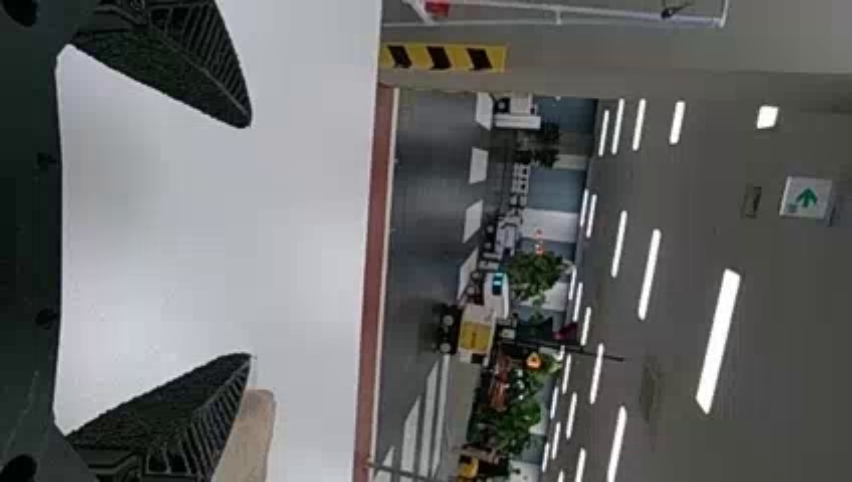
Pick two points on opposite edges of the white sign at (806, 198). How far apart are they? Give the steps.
Actual size ~ 22.9 cm
Edge pixels: (805, 218), (809, 178)
Size in pixels = sqrt((809 - 805)**2 + (218 - 178)**2) = 40 px
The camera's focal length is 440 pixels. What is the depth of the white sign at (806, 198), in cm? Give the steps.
Depth = focal length * actual size / size in pixels = 440 * 22.9 / 40 = 251.9 cm
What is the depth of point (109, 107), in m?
0.208
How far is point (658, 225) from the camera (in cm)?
590.0
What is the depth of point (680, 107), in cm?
555.1
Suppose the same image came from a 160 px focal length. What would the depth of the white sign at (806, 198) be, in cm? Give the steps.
Depth = focal length * actual size / size in pixels = 160 * 22.9 / 40 = 91.6 cm
